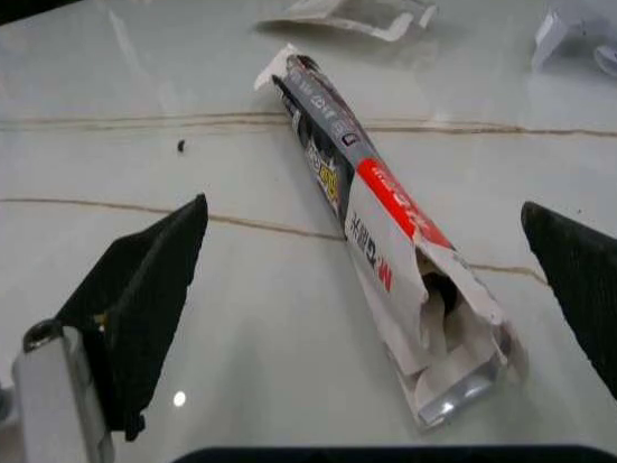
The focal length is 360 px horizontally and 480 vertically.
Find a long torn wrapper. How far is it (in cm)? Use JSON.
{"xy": [374, 212], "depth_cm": 11.5}
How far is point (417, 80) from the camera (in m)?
0.25
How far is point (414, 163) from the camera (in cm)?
17.9
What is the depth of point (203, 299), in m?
0.13
